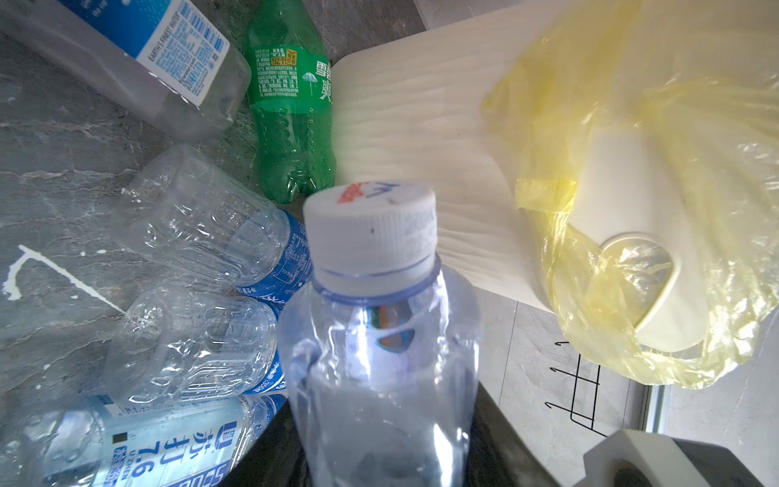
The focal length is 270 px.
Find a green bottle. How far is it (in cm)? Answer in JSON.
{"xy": [285, 53], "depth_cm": 18.1}
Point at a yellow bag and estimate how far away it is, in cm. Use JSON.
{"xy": [666, 66], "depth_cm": 12.3}
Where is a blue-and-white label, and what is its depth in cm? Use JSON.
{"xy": [160, 31], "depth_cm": 12.3}
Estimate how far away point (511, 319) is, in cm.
75.3
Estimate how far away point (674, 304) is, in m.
0.14
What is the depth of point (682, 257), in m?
0.13
